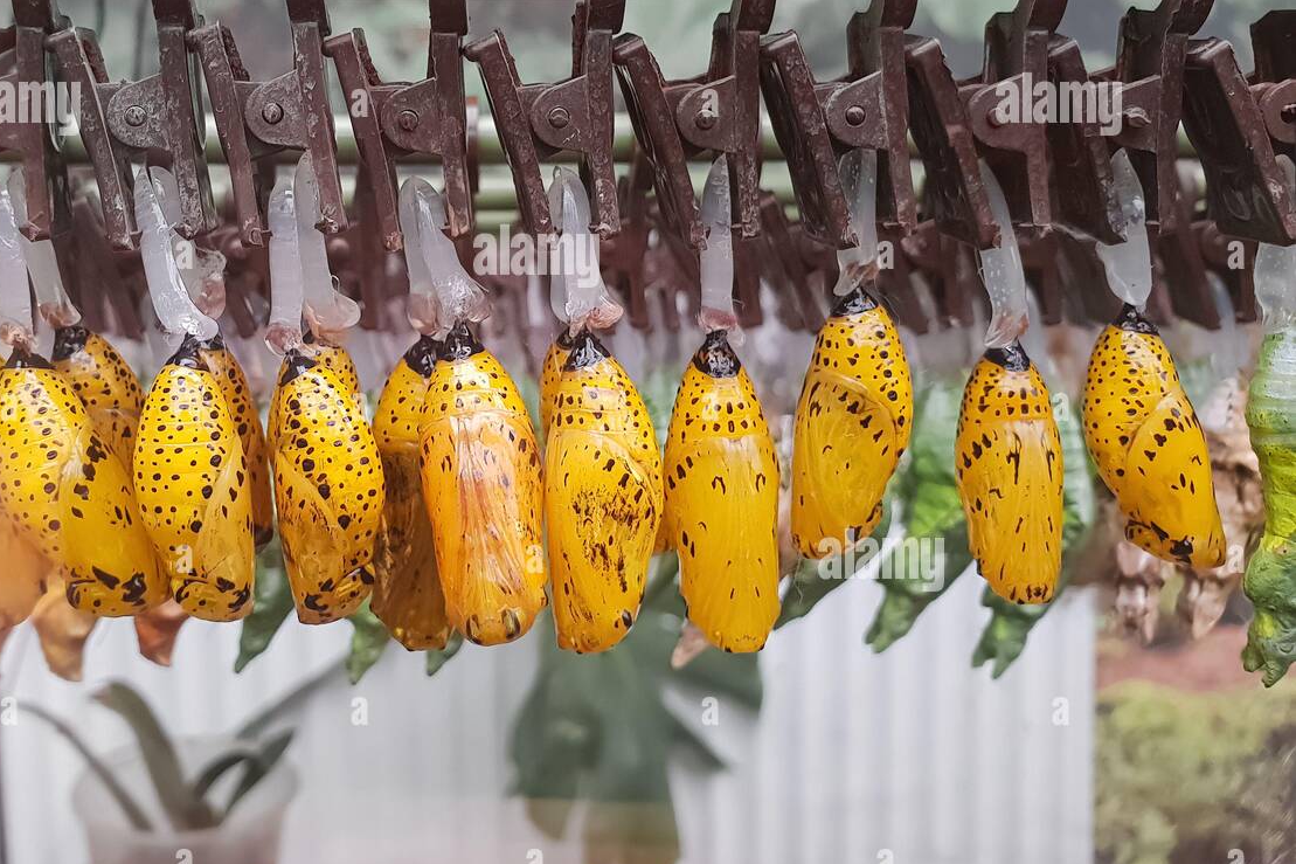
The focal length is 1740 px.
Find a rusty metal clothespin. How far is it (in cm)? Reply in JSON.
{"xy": [719, 87], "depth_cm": 16.9}
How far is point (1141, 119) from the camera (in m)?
0.170
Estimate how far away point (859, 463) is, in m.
0.173
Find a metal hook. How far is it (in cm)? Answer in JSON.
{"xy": [424, 99], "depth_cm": 16.9}
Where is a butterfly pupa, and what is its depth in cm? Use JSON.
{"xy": [482, 491], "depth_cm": 16.5}
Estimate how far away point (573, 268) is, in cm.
17.4
